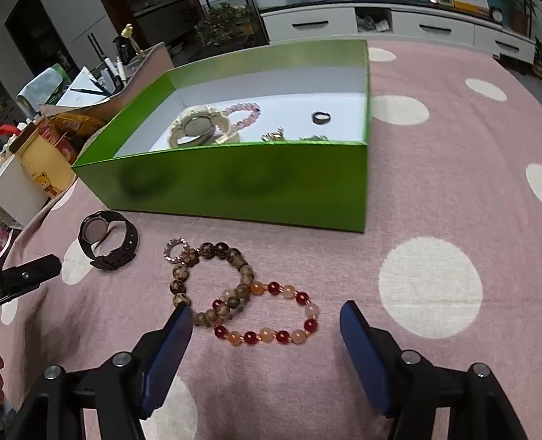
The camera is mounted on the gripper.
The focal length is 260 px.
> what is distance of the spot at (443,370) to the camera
Roughly 6.5 cm from the viewpoint.
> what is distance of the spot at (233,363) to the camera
Roughly 13.9 cm from the viewpoint.
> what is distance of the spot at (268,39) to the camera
Roughly 149.9 cm from the viewpoint.
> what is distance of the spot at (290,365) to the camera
Roughly 13.1 cm from the viewpoint.
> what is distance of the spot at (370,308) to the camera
Roughly 14.0 cm from the viewpoint.
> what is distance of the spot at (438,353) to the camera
Roughly 11.1 cm from the viewpoint.
